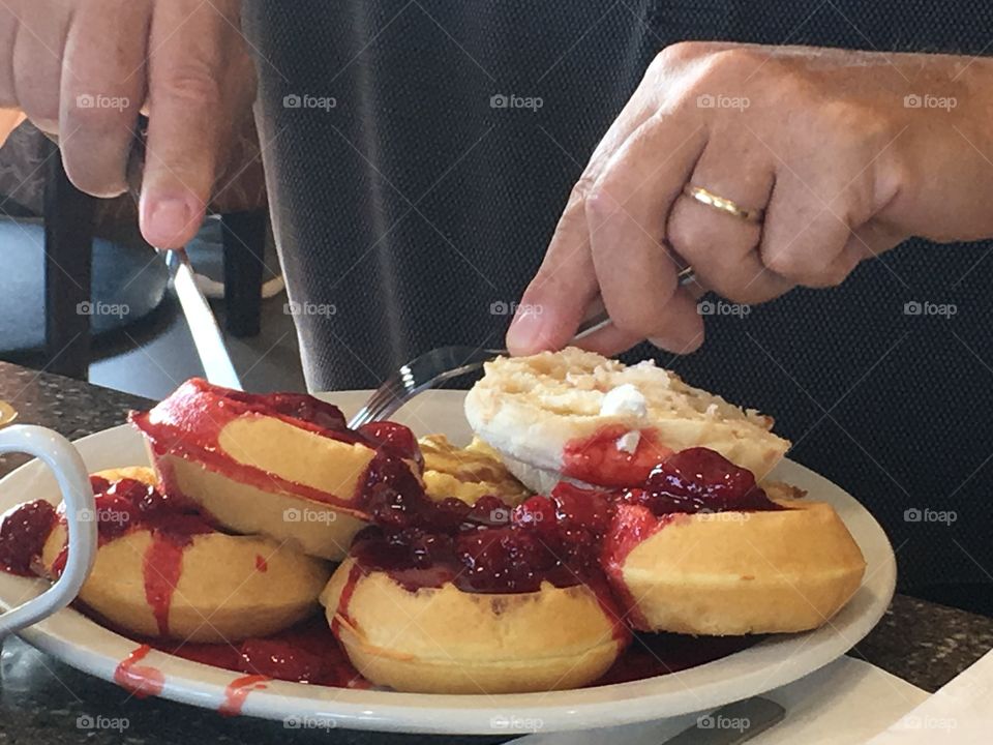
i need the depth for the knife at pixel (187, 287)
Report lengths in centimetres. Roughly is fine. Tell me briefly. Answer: 54 cm from the camera.
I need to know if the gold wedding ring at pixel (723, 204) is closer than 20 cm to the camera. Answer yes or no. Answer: No
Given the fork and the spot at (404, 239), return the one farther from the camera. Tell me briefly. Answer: The more distant is the spot at (404, 239).
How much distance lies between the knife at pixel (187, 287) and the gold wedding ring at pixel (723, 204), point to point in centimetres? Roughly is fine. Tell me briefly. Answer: Roughly 15 cm in a straight line.
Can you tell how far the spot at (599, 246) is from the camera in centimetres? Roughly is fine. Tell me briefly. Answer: The camera is 51 cm from the spot at (599, 246).
